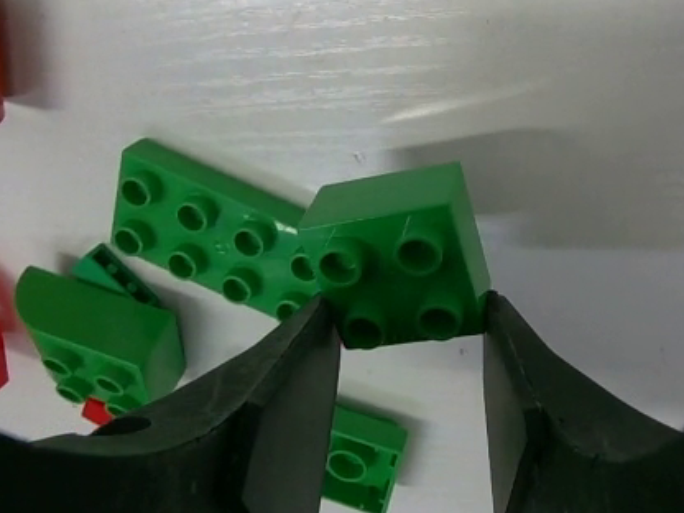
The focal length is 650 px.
Q: Does the green square brick at column 112, row 349 fit in 0.02 m of space side to side? Return JSON.
A: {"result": false}
Q: What depth does the camera see the green square brick at column 112, row 349 at? Answer in m. Return JSON.
A: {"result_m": 0.177}
